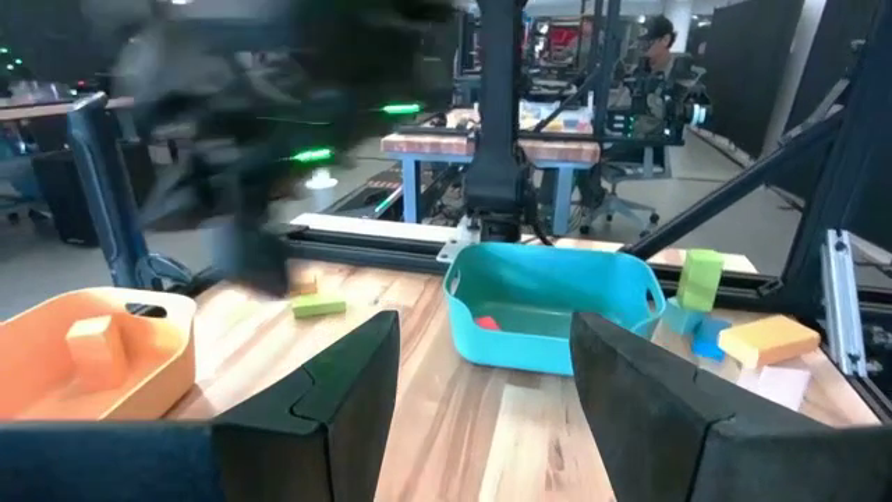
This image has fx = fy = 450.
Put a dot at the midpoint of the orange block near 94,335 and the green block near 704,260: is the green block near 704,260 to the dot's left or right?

right

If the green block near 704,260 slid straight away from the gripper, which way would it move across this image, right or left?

right

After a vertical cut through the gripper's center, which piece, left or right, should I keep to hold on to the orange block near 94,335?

left

